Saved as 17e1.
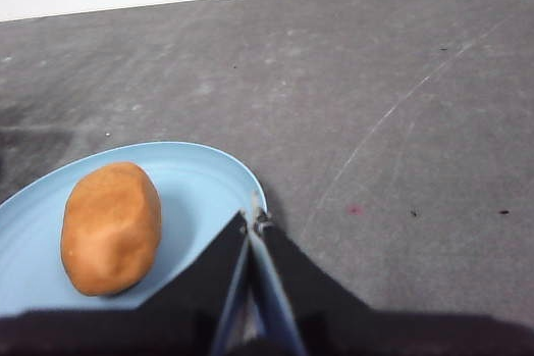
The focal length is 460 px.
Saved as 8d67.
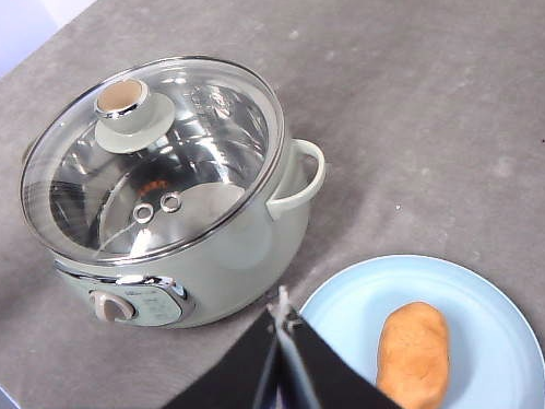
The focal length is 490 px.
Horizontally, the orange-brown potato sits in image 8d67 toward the right.
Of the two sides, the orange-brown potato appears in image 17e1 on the left.
